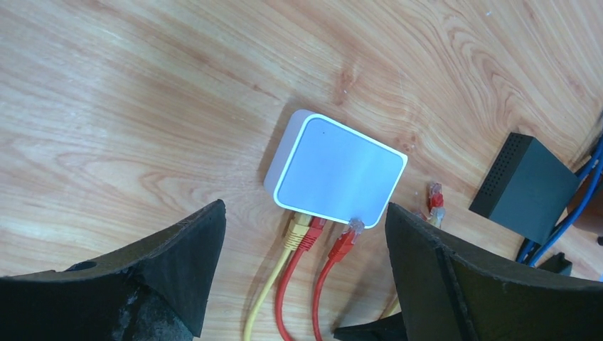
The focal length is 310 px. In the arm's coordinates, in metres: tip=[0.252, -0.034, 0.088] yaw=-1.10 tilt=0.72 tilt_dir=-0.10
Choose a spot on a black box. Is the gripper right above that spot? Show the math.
Black box: pixel (530, 186)
Where the gripper would land: (254, 165)
Error right in the image ≈ 0.314 m
Error up in the image ≈ -0.052 m
Image right, in the arm's axes = (cos(yaw), sin(yaw)) = (cos(-1.10), sin(-1.10)) = (0.454, -0.891)
Image up, in the arm's axes = (-sin(yaw), cos(yaw)) = (0.891, 0.454)
Move = error right * image right + error up * image up = 0.314 * (0.454, -0.891) + (-0.052) * (0.891, 0.454) = (0.096, -0.303) m
Target = tip + move = (0.252, -0.034) + (0.096, -0.303) = (0.348, -0.337) m
Length of the move = sqrt(0.096^2 + (-0.303)^2) = 0.318 m
Lined up (within 0.02 m)? 0.318 >= 0.02, so no
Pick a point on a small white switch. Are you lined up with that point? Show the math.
Small white switch: pixel (338, 170)
Where the gripper would land: (254, 165)
Error right in the image ≈ 0.056 m
Error up in the image ≈ -0.004 m
Image right, in the arm's axes = (cos(yaw), sin(yaw)) = (cos(-1.10), sin(-1.10)) = (0.454, -0.891)
Image up, in the arm's axes = (-sin(yaw), cos(yaw)) = (0.891, 0.454)
Move = error right * image right + error up * image up = 0.056 * (0.454, -0.891) + (-0.004) * (0.891, 0.454) = (0.022, -0.052) m
Target = tip + move = (0.252, -0.034) + (0.022, -0.052) = (0.274, -0.086) m
Length of the move = sqrt(0.022^2 + (-0.052)^2) = 0.056 m
Lined up (within 0.02 m)? 0.056 >= 0.02, so no
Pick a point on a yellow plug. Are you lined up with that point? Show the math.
Yellow plug: pixel (299, 231)
Where the gripper would land: (254, 165)
Error right in the image ≈ 0.030 m
Error up in the image ≈ -0.052 m
Image right, in the arm's axes = (cos(yaw), sin(yaw)) = (cos(-1.10), sin(-1.10)) = (0.454, -0.891)
Image up, in the arm's axes = (-sin(yaw), cos(yaw)) = (0.891, 0.454)
Move = error right * image right + error up * image up = 0.030 * (0.454, -0.891) + (-0.052) * (0.891, 0.454) = (-0.033, -0.050) m
Target = tip + move = (0.252, -0.034) + (-0.033, -0.050) = (0.219, -0.084) m
Length of the move = sqrt((-0.033)^2 + (-0.050)^2) = 0.060 m
Lined up (within 0.02 m)? 0.060 >= 0.02, so no
